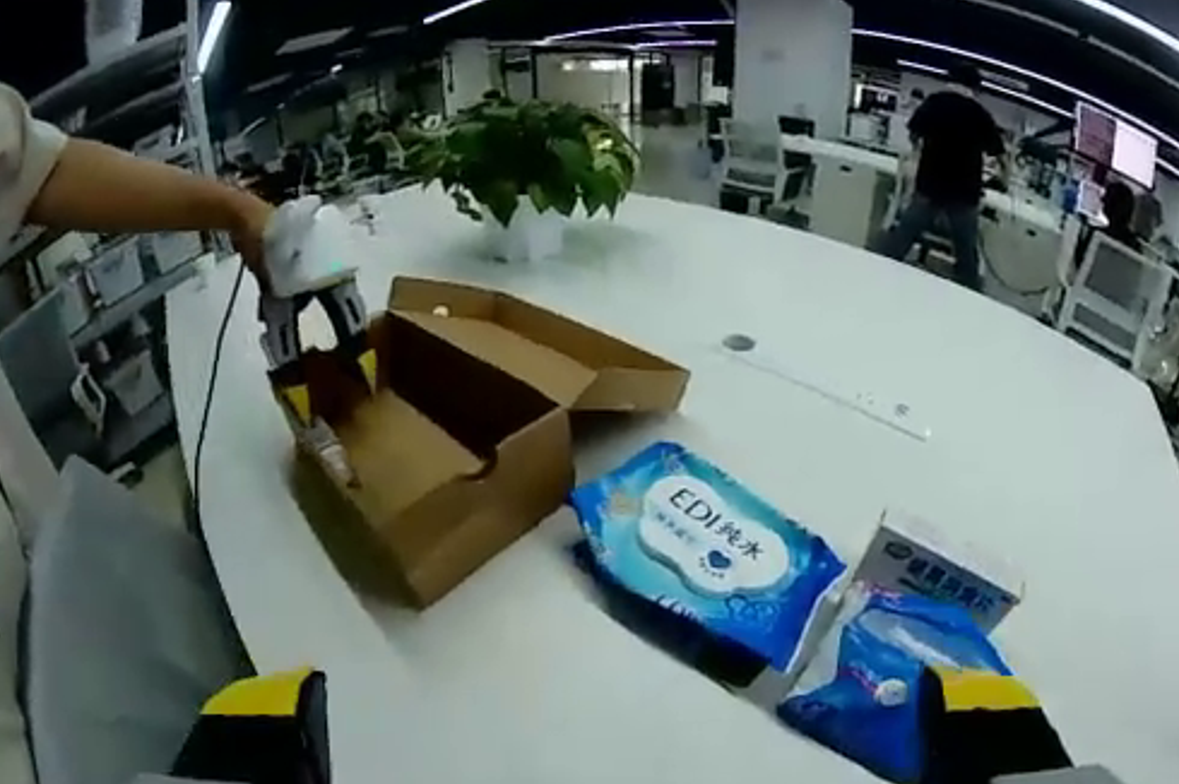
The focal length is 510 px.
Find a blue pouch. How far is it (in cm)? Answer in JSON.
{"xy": [698, 561], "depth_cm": 31.2}
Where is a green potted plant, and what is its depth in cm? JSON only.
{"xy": [516, 164], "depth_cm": 68.3}
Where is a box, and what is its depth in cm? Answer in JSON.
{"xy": [458, 450], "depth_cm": 45.2}
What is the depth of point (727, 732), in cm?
26.0
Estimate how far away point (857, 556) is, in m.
0.353
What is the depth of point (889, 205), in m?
2.501
